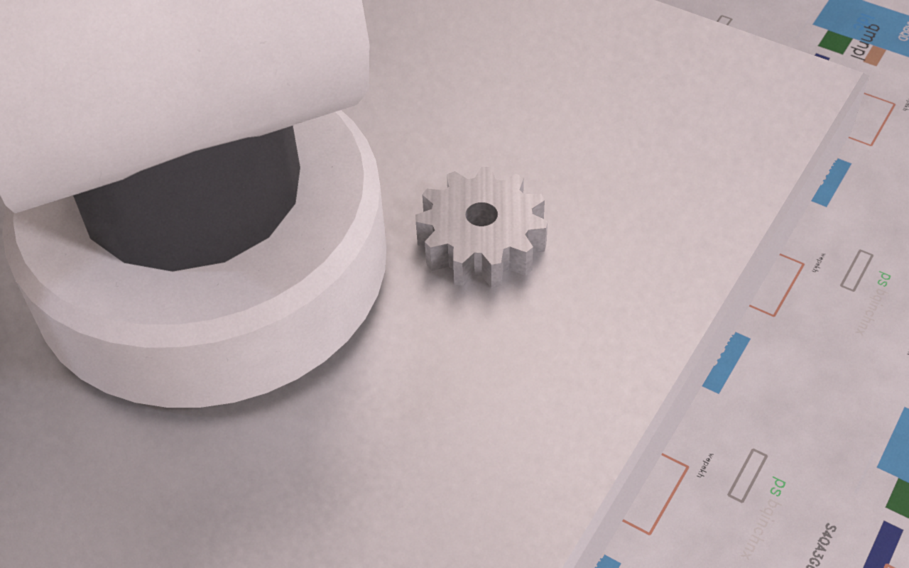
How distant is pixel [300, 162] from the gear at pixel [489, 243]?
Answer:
around 5.8 centimetres
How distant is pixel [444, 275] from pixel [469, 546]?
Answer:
around 8.6 centimetres
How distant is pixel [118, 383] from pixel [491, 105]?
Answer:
around 15.3 centimetres
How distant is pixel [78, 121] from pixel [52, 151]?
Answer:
around 0.9 centimetres
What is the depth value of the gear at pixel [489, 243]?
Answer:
around 34.1 centimetres
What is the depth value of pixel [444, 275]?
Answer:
around 34.8 centimetres
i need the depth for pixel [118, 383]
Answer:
around 31.3 centimetres
